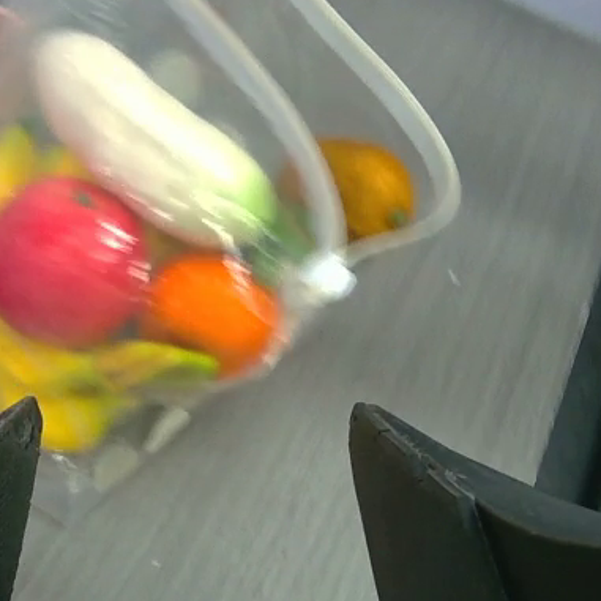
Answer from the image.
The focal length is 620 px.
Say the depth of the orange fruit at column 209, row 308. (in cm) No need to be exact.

27cm

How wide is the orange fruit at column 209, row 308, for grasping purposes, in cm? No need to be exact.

6cm

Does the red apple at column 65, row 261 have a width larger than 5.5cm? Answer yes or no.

Yes

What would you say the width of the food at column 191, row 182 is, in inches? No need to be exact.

2in

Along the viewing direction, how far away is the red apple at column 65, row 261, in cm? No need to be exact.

26cm

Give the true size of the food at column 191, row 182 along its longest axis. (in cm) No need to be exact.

13cm

